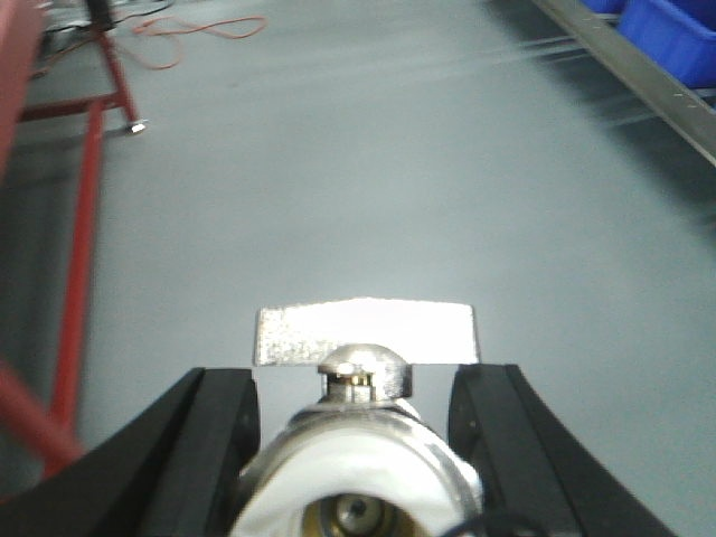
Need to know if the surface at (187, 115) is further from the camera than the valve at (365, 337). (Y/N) Y
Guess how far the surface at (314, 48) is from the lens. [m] 2.252 meters from the camera.
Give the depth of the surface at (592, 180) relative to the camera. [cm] 168.5 centimeters or so.
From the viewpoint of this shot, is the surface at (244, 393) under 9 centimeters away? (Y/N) N
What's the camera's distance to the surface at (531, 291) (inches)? That's 56.0 inches.
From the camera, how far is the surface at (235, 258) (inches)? Close to 60.8 inches.
